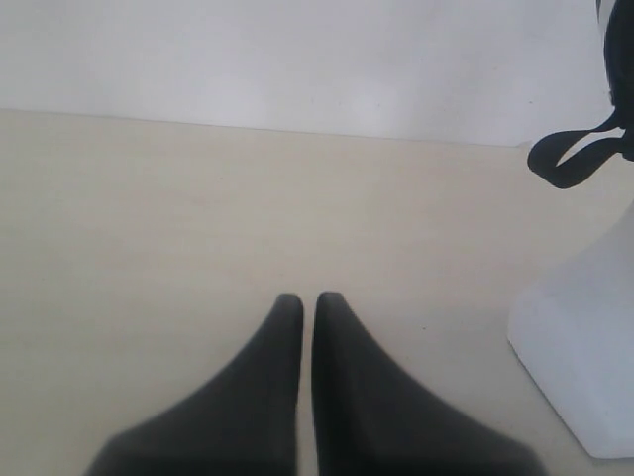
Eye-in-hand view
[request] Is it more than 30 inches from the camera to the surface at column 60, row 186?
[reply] no
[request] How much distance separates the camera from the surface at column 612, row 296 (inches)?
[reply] around 12.0 inches
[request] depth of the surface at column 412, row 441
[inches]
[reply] around 2.3 inches
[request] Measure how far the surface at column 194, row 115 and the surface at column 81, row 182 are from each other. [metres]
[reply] around 0.193 metres
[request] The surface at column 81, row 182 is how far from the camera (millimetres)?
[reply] around 517 millimetres
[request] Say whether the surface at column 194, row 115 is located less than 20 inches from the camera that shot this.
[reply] no
